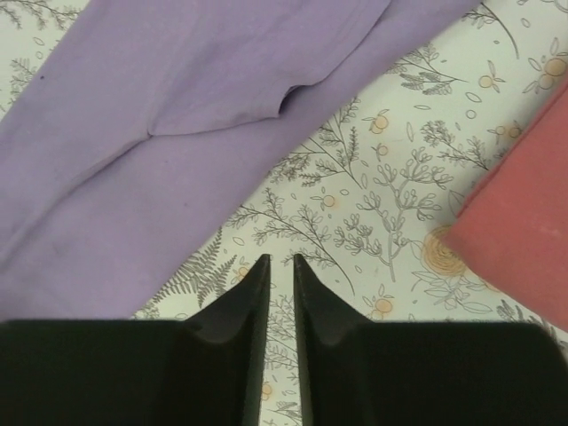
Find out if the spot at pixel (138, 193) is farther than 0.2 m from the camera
yep

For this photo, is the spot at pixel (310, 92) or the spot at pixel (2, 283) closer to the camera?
the spot at pixel (310, 92)

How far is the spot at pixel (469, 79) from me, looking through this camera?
approx. 0.239 m

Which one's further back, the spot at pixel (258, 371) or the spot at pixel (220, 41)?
the spot at pixel (220, 41)

